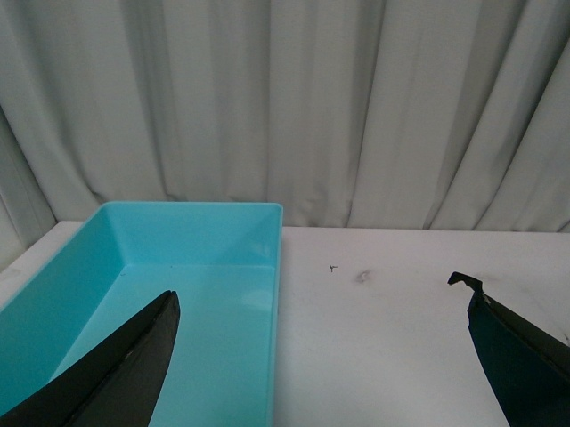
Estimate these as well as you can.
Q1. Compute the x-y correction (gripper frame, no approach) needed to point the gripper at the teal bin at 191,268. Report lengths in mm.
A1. 142 left / 248 down

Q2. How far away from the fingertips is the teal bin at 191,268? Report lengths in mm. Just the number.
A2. 436

